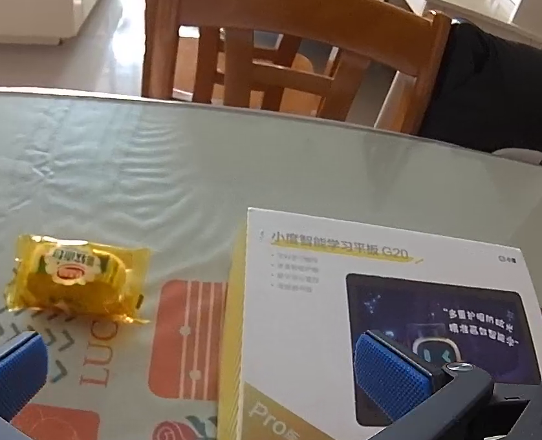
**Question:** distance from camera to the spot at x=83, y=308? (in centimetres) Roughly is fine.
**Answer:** 32

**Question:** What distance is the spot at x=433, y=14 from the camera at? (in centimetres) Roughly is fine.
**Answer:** 60

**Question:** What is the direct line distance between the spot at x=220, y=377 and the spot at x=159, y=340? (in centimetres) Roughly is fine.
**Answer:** 5

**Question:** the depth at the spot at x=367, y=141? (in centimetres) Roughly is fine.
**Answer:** 56

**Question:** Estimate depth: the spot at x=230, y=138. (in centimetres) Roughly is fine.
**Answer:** 51

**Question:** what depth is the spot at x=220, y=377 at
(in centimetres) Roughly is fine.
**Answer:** 33

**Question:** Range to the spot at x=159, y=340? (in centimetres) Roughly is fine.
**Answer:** 34

